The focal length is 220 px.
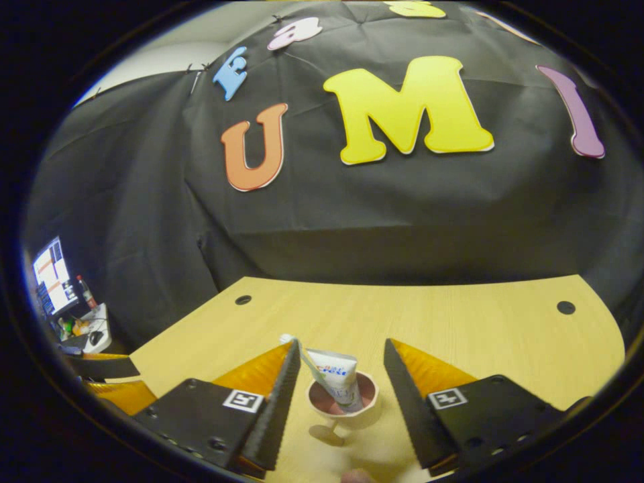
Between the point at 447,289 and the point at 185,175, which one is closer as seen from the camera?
the point at 447,289

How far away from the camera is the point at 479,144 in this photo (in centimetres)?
32.5

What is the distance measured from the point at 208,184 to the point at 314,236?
50.5 centimetres

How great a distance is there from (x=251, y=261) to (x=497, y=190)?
0.805m

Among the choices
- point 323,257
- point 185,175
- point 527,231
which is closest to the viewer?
point 527,231

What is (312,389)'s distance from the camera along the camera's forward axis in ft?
0.661

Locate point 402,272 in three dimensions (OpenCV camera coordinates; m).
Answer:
(0.215, 0.095, 0.538)

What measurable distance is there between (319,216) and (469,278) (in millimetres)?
449

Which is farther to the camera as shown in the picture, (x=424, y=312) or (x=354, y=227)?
(x=354, y=227)

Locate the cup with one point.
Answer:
(336, 413)

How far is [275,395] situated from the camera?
7.4 cm

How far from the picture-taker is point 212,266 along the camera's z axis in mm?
869

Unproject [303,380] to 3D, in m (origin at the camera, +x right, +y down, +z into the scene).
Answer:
(-0.039, 0.272, 0.298)

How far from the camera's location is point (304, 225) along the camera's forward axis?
0.608 metres

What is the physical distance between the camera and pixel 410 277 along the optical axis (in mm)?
534

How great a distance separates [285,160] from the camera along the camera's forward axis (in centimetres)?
57.4

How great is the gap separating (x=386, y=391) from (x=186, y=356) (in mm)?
430

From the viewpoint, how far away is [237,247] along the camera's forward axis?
778 millimetres
